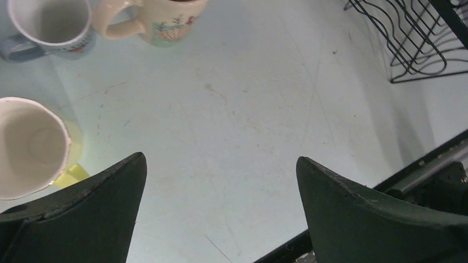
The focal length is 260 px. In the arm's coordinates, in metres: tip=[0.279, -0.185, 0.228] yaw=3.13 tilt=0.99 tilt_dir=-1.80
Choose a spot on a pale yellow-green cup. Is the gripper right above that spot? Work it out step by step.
Pale yellow-green cup: pixel (16, 145)
Spot straight below the gripper: (172, 155)
Error right in the picture: about -0.173 m
Error up in the picture: about 0.013 m
Picture right, in the arm's axes = (cos(yaw), sin(yaw)) = (cos(3.13), sin(3.13)) = (-1.000, 0.012)
Picture up, in the arm's axes = (-sin(yaw), cos(yaw)) = (-0.012, -1.000)
Move = error right * picture right + error up * picture up = -0.173 * (-1.000, 0.012) + 0.013 * (-0.012, -1.000) = (0.173, -0.015) m
Goal = tip + move = (0.279, -0.185) + (0.173, -0.015) = (0.452, -0.200) m
Length of the move = sqrt(0.173^2 + (-0.015)^2) = 0.174 m
Lined up (within 0.02 m)? 0.174 >= 0.02, so no
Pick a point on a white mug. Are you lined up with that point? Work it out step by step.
White mug: pixel (49, 18)
Spot straight below the gripper: (172, 155)
Error right in the picture: about -0.138 m
Error up in the picture: about 0.147 m
Picture right, in the arm's axes = (cos(yaw), sin(yaw)) = (cos(3.13), sin(3.13)) = (-1.000, 0.012)
Picture up, in the arm's axes = (-sin(yaw), cos(yaw)) = (-0.012, -1.000)
Move = error right * picture right + error up * picture up = -0.138 * (-1.000, 0.012) + 0.147 * (-0.012, -1.000) = (0.136, -0.149) m
Goal = tip + move = (0.279, -0.185) + (0.136, -0.149) = (0.415, -0.334) m
Length of the move = sqrt(0.136^2 + (-0.149)^2) = 0.202 m
Lined up (within 0.02 m)? 0.202 >= 0.02, so no
